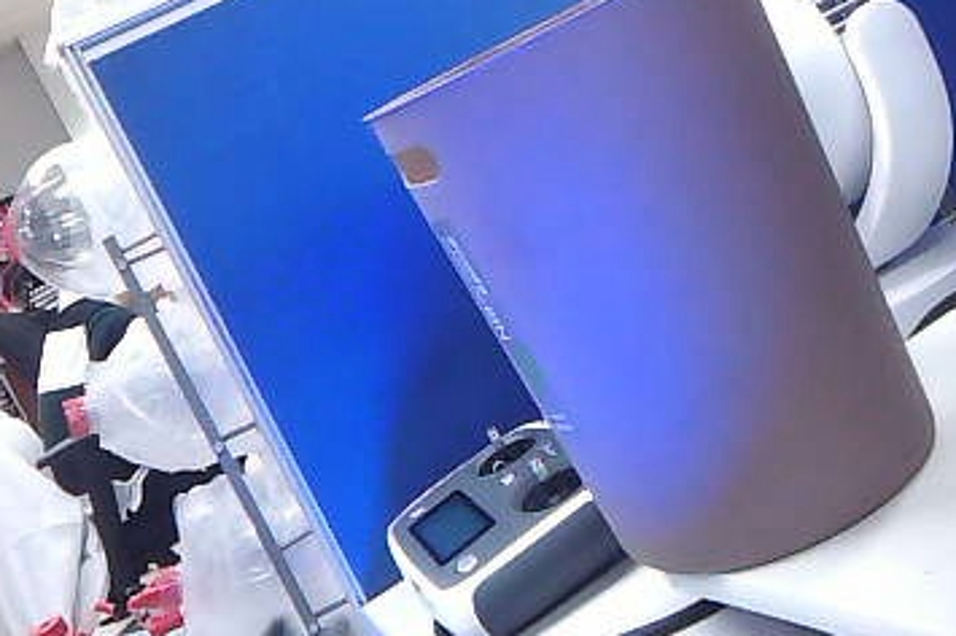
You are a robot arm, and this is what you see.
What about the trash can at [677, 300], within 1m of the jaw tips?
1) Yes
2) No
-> 1)
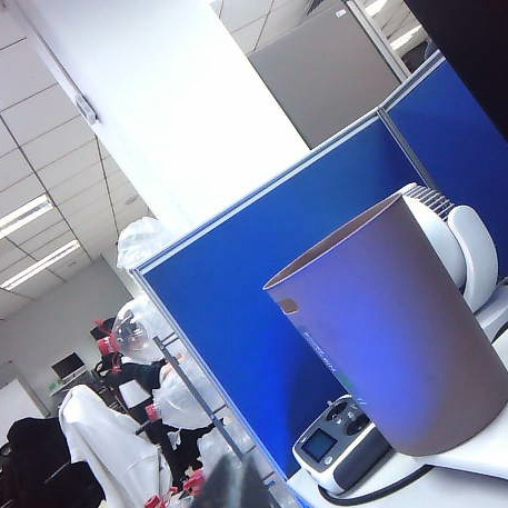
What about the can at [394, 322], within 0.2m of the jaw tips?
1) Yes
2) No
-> 2)
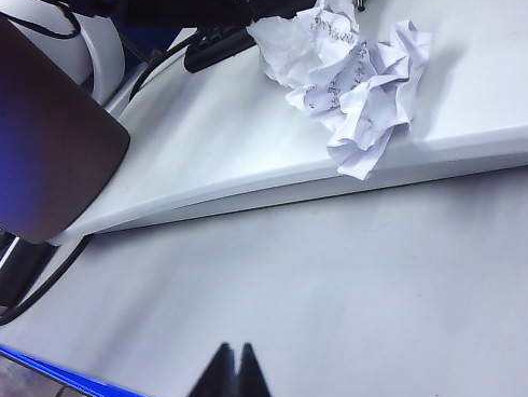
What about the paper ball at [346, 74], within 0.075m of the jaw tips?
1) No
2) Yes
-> 1)
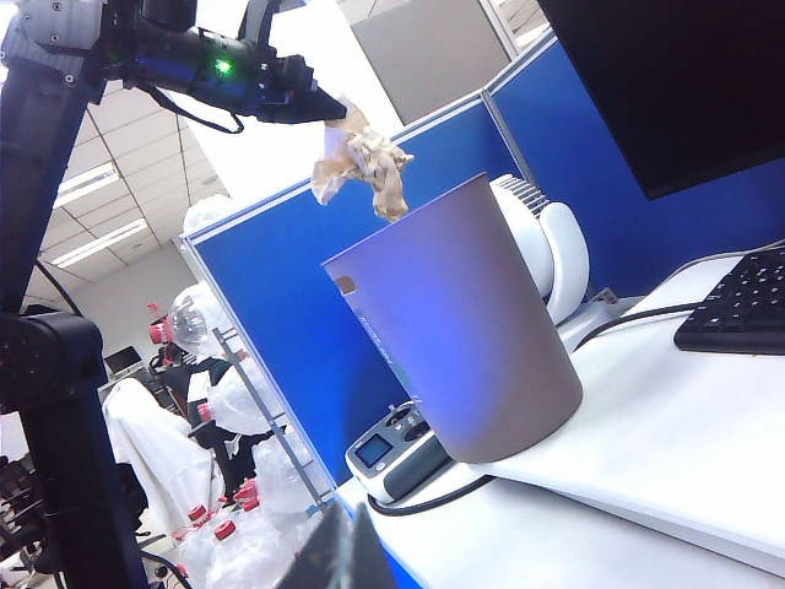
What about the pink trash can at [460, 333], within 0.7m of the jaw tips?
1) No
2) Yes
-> 2)
